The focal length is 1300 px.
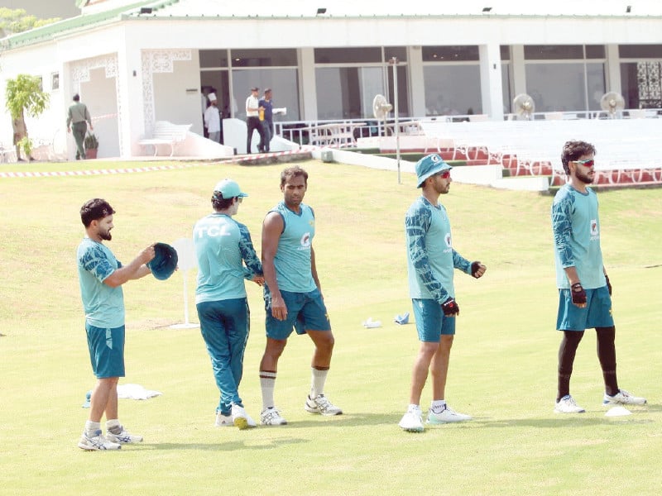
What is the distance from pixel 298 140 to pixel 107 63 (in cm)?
660

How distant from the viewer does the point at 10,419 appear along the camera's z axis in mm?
10188

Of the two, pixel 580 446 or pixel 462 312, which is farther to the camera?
pixel 462 312

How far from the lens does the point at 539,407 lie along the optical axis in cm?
916

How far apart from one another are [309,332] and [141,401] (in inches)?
84.6

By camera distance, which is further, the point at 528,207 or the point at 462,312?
the point at 528,207

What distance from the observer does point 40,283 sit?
835 inches

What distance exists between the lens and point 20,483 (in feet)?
25.0

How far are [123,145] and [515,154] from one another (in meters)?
11.2

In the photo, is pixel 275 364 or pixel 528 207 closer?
pixel 275 364

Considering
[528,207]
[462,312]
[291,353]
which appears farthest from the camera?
[528,207]

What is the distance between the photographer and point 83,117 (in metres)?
35.8

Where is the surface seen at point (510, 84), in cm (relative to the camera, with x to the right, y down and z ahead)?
(628, -570, 4522)

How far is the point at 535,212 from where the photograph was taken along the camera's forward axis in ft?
98.0

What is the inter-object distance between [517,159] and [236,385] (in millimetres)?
25569

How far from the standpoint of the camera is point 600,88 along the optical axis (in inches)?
1837

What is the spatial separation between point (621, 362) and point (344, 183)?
2107cm

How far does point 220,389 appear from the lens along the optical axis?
905cm

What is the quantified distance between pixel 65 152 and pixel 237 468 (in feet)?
110

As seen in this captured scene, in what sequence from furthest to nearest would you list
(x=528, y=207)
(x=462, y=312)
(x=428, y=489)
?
(x=528, y=207) > (x=462, y=312) > (x=428, y=489)

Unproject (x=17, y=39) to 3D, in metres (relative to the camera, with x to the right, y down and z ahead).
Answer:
(-10.77, -7.19, 44.59)

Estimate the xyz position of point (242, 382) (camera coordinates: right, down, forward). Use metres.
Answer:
(-0.79, 1.21, 11.69)

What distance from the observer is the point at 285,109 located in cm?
3812
